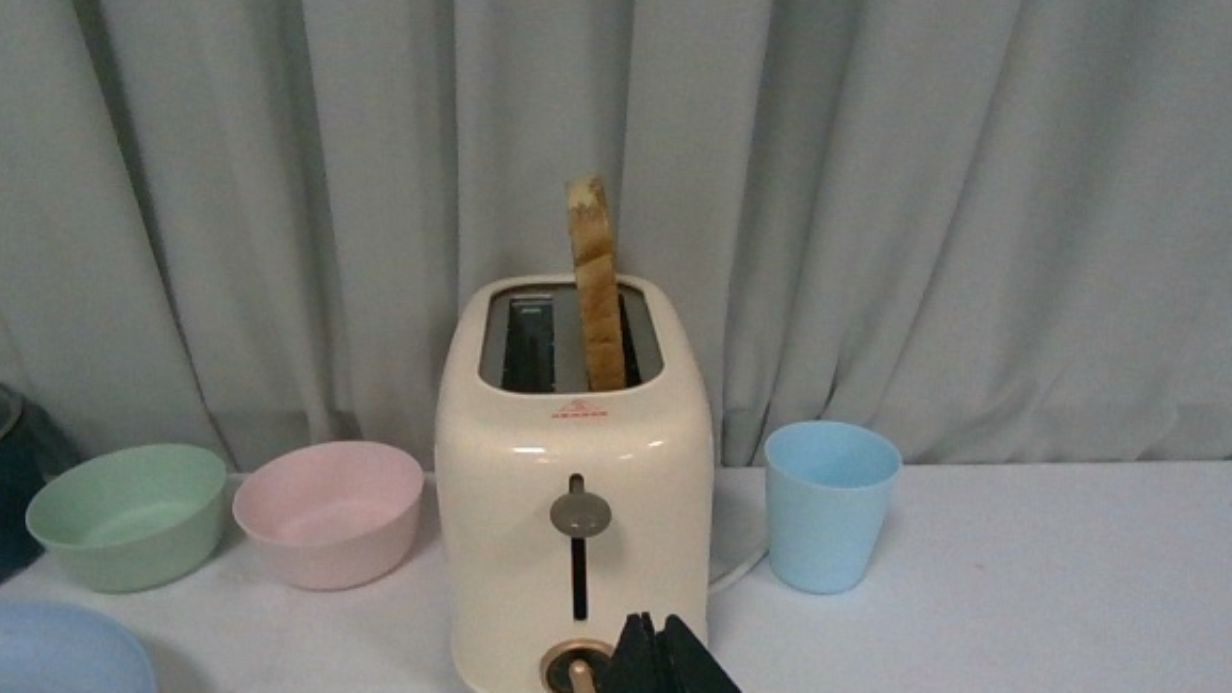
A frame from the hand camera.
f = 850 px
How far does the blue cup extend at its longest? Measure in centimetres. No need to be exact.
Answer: I'd say 10 cm.
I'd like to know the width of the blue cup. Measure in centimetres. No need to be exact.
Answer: About 6 cm, judging by the image.
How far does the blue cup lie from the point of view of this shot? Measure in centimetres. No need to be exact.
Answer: I'd say 48 cm.
